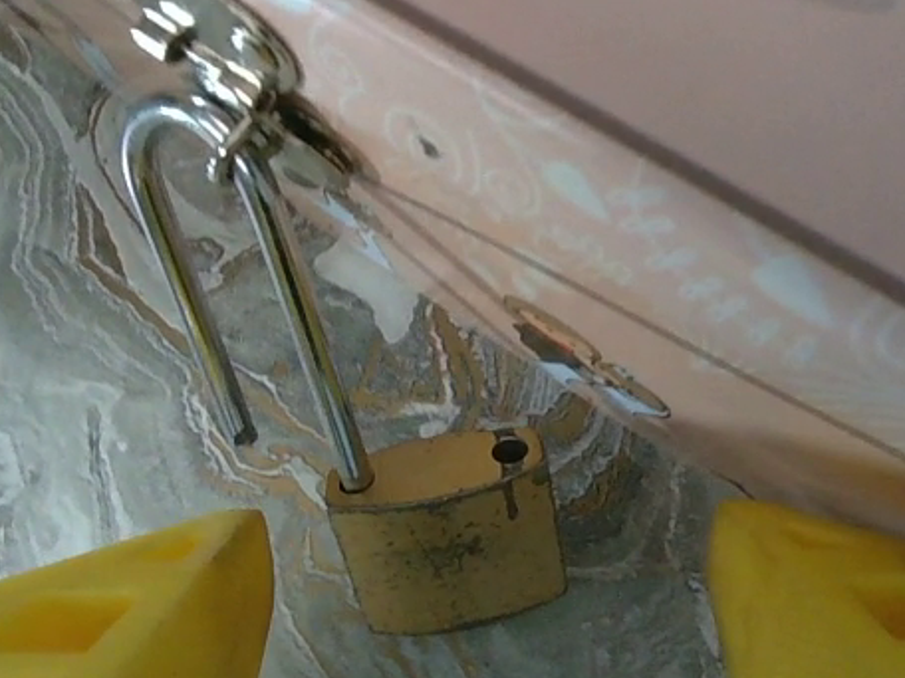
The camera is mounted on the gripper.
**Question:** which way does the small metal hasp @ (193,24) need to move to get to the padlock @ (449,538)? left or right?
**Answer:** right

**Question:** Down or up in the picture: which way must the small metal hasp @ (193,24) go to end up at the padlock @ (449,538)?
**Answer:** down

